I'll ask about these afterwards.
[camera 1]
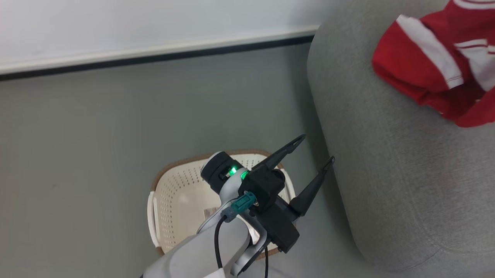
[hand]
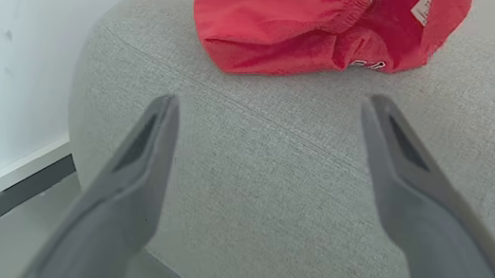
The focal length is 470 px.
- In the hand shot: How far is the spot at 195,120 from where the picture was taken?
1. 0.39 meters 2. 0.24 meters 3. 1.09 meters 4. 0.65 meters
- 1.
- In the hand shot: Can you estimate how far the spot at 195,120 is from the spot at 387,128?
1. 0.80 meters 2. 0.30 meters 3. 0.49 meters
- 2.
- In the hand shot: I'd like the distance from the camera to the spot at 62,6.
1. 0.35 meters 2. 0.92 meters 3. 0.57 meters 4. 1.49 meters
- 3.
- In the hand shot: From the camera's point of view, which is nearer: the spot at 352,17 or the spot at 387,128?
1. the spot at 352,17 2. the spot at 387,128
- 2.
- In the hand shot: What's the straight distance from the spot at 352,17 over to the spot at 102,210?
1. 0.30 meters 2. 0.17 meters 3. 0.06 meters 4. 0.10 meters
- 1.
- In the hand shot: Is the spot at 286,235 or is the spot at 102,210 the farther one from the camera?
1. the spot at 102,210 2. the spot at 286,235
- 2.
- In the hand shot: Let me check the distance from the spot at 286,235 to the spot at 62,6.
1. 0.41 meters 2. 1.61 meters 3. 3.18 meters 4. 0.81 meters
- 1.
